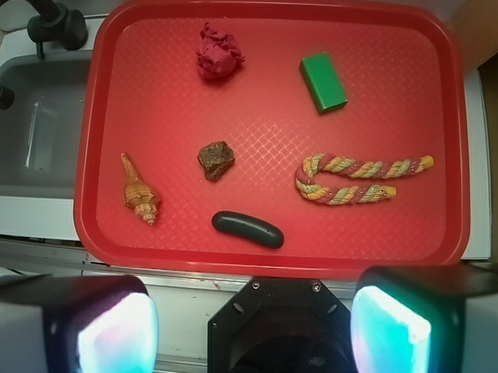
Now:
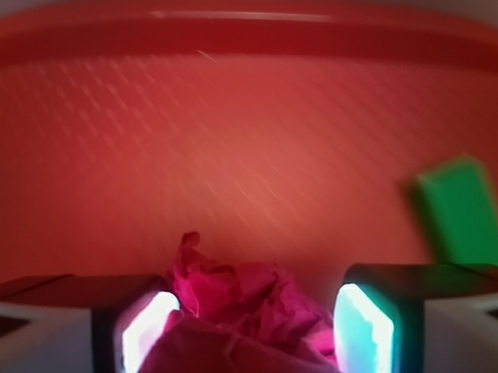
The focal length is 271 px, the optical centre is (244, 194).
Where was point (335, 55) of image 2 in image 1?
[273, 13]
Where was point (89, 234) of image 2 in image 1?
[166, 82]
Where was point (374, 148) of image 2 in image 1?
[287, 52]
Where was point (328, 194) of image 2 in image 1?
[265, 70]
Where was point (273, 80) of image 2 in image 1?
[245, 23]
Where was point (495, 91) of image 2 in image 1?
[358, 27]
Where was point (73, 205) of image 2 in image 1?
[160, 71]
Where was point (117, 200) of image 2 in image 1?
[178, 69]
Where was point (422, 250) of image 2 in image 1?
[307, 95]
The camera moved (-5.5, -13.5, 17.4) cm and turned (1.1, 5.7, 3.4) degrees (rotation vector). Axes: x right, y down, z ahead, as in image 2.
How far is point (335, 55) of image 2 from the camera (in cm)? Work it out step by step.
In image 1: (273, 13)
Lens distortion: too large to triangulate
Depth ~ 13.3 cm
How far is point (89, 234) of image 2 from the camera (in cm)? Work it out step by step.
In image 1: (166, 82)
Lens distortion: small
With the camera's turn undone = (166, 82) rotated by (-1.1, -5.7, -3.4) degrees = (130, 90)
Disparity in y = 90 - 234 = -144 px
Pixels from centre = 90 - 194 = -104 px
Depth = (focal length * move down - pixels from centre * move ahead) / disparity = (271 * (-13.5) - (-104) * 17.4) / (-144) = (-3658.5 - (-1809.6)) / (-144) = -1848.9 / (-144) = 12.8 cm
